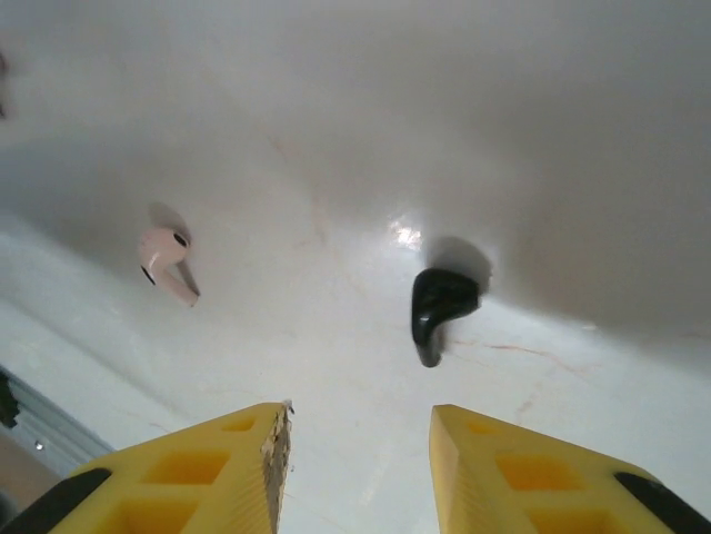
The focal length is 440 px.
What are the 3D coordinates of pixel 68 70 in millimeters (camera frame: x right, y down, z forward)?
(-91, -63, 138)

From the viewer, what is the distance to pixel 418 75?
0.091m

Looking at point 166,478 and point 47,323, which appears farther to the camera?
point 47,323

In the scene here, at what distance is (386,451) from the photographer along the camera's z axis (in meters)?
0.157

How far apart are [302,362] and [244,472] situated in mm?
91

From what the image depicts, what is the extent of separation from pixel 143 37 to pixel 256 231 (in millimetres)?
61

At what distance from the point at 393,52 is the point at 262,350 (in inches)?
4.41

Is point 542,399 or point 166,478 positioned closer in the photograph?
point 166,478

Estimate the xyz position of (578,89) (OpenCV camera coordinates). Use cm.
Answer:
(4.1, -3.2, 7.9)

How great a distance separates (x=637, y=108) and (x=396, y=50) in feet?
0.153

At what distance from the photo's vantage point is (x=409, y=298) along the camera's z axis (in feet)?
0.391

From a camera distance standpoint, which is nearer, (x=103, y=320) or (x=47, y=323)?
(x=103, y=320)

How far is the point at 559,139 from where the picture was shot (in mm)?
84

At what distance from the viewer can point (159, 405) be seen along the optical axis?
0.742 ft

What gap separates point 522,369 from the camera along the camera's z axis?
0.114 m

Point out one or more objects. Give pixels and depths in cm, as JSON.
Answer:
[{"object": "pale pink earbud", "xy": [161, 247], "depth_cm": 14.6}, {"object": "black earbud", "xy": [441, 312], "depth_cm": 10.5}]

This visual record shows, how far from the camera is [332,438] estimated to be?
0.553ft

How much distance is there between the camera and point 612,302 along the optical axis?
0.095m
